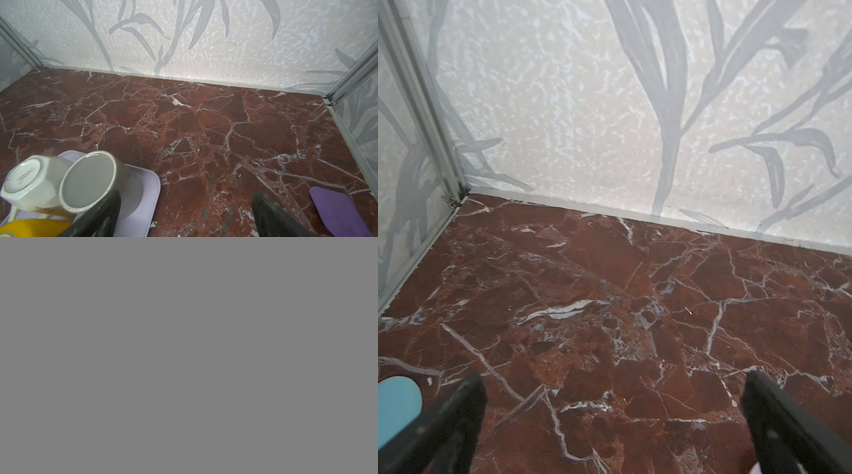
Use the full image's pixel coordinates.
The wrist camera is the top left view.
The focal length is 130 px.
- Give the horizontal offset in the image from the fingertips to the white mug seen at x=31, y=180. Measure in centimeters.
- left 21.4 centimeters
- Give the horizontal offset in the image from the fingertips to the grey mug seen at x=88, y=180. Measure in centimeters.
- left 13.1 centimeters
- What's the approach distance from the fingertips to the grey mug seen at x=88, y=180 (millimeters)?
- ~69 millimeters
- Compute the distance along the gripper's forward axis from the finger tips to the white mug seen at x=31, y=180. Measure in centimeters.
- ~7.2 centimeters
